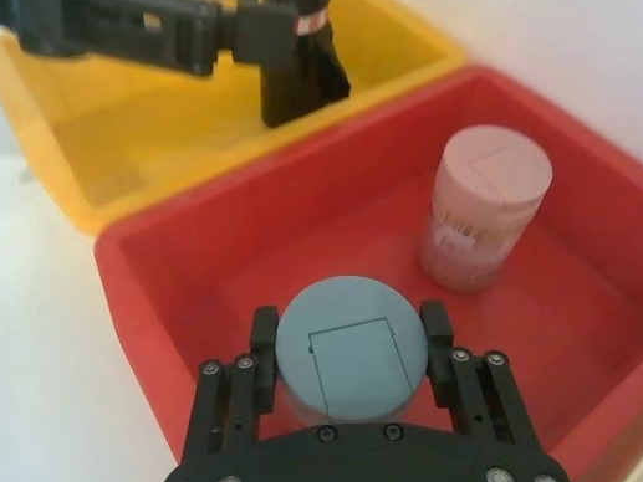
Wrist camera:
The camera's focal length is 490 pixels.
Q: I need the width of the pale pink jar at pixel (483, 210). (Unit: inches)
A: 1.8 inches.
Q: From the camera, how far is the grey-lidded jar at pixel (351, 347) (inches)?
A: 6.3 inches.
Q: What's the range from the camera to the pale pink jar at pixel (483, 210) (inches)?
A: 8.4 inches.
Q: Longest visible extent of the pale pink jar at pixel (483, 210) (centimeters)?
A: 8.8 centimeters.
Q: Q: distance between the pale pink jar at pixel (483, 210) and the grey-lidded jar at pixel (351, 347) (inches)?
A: 3.6 inches.
